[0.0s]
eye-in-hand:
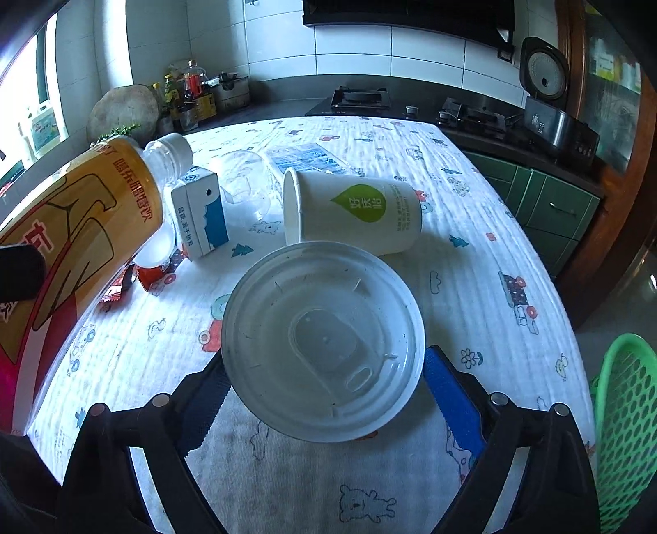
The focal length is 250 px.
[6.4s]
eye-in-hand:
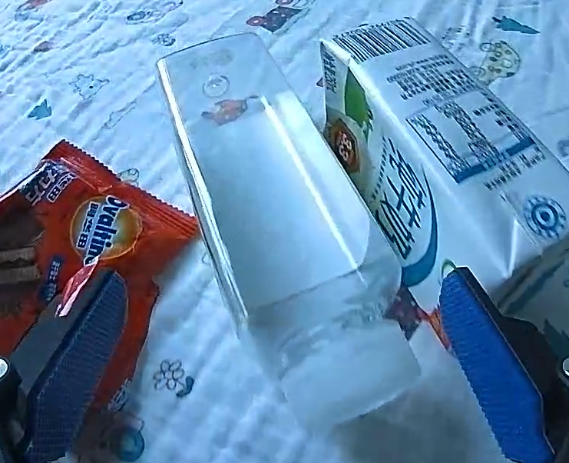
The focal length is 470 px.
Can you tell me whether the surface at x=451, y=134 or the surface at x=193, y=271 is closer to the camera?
The surface at x=451, y=134.
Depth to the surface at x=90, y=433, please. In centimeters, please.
15.5 cm.
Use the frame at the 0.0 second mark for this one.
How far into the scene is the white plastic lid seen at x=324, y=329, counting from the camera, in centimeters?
12.0 cm.
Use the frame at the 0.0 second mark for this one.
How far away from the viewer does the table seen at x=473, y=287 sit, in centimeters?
16.3 cm.
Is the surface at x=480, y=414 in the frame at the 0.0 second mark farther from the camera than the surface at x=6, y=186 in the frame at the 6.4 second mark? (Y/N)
N.
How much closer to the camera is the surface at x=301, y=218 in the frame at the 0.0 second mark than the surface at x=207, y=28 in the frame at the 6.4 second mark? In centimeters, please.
15.8 cm.
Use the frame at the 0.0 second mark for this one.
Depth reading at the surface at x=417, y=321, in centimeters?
11.9 cm.
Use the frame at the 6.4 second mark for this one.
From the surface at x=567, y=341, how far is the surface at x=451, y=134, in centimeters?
10.1 cm.
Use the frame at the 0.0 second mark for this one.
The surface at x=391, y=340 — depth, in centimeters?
11.9 cm.
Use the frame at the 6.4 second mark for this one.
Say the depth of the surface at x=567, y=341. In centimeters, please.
15.9 cm.
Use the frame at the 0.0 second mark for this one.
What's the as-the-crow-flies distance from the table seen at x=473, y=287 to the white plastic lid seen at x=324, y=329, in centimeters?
11.7 cm.
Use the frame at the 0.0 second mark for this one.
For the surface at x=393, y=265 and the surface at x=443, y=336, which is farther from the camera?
The surface at x=393, y=265.
